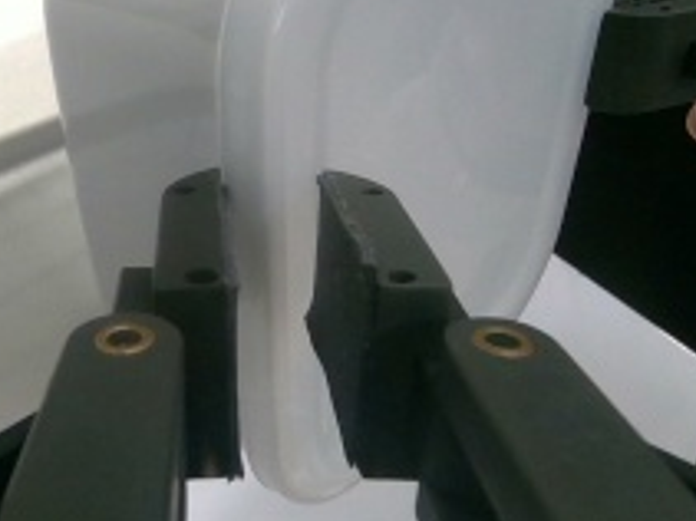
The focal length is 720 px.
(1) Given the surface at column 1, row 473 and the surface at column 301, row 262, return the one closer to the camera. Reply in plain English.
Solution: Weighing the surface at column 1, row 473 against the surface at column 301, row 262 for camera distance, the nearer is the surface at column 1, row 473.
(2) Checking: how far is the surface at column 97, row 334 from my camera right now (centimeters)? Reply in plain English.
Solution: Measured from the camera, the surface at column 97, row 334 is 7.1 centimeters away.
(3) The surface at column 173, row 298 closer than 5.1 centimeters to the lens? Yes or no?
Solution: no
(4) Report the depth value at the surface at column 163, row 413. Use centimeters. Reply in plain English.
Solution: The surface at column 163, row 413 sits 6.0 centimeters from the camera.
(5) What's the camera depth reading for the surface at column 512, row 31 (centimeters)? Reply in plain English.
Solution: The surface at column 512, row 31 appears at a camera distance of 17.5 centimeters.
